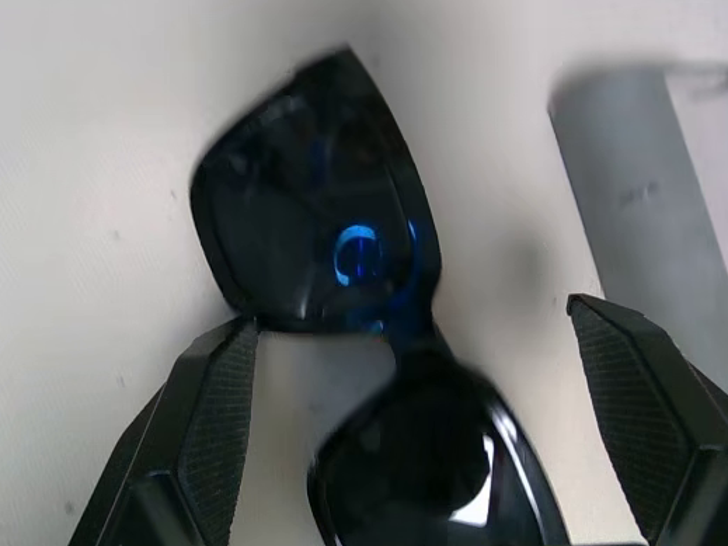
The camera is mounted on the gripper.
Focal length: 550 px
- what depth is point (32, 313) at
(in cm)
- 13.7 cm.
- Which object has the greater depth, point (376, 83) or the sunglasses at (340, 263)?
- Point (376, 83).
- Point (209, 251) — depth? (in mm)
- 148 mm.
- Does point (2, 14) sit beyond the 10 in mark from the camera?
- No.
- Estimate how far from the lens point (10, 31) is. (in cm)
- 15.0 cm.
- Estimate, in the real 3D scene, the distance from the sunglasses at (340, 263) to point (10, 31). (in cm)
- 10.8 cm.
